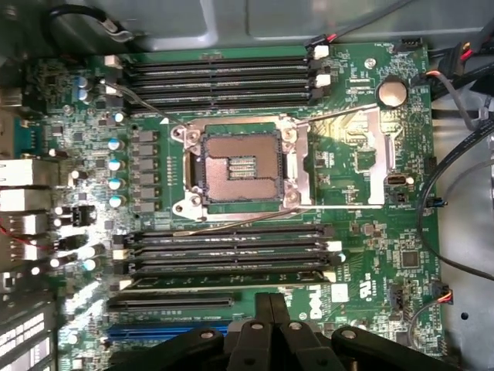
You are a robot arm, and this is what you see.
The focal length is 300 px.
Standing equally far from each, which of the round coin battery at column 390, row 93 or the processor socket would call for the longer focal length to fill the shot?
1. the round coin battery
2. the processor socket
Answer: 1
Rotate the picture so its left edge becomes the top. Is the processor socket now below or above the round coin battery at column 390, row 93?
1. below
2. above
Answer: 2
If a vertical crop line were drawn between the round coin battery at column 390, row 93 and the processor socket, which side, left or right, should you keep to retain the processor socket?
1. left
2. right
Answer: 1
